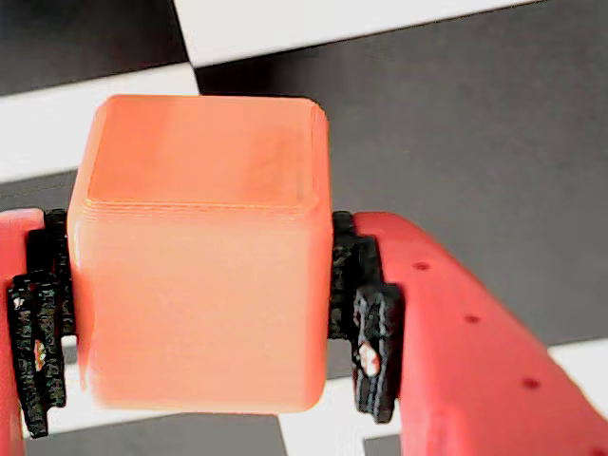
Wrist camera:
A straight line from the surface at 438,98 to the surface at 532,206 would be 0.02 m long.
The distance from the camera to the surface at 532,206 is 0.08 m.
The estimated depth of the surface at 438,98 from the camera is 0.07 m.
